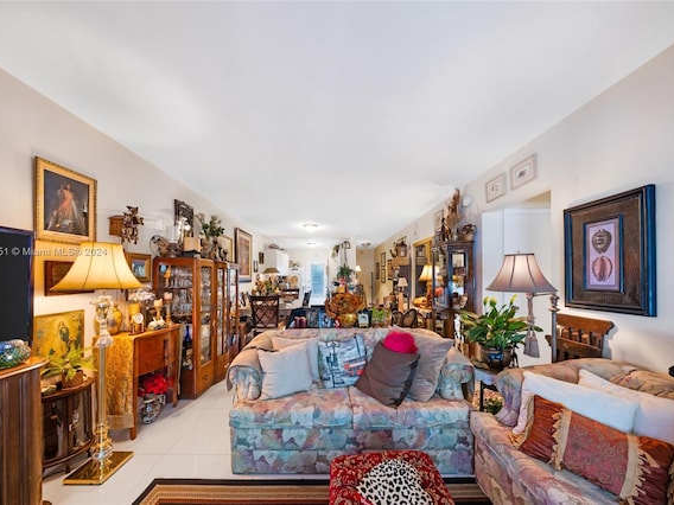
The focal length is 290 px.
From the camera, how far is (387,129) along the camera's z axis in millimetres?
2439

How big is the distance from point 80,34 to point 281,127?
125 centimetres

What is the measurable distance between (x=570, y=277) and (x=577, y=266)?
0.12 metres

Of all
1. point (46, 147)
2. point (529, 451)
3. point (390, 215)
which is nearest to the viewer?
point (529, 451)

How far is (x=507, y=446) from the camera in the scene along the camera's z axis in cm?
161

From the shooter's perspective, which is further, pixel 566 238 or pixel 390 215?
pixel 390 215

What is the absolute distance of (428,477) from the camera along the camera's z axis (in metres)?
1.44

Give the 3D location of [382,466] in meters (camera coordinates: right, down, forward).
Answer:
(0.23, 1.07, 1.47)

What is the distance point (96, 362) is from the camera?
2.31m

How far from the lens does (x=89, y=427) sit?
2.15 metres

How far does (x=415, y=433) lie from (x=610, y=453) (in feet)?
3.68

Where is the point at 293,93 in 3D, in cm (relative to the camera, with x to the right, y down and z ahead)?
(-29, -105, 193)

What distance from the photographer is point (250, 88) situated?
1.88 metres

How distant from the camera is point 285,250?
36.7ft

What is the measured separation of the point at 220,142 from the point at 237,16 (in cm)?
145

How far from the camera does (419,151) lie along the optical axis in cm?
287

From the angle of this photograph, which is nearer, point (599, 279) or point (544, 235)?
point (599, 279)

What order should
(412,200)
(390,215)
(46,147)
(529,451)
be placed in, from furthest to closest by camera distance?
(390,215) > (412,200) > (46,147) > (529,451)

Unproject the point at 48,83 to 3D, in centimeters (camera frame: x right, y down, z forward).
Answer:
(-183, -107, 184)

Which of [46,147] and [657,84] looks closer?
[657,84]

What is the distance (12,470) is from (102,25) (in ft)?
7.36

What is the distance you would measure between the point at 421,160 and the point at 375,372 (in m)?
2.16

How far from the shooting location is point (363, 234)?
336 inches
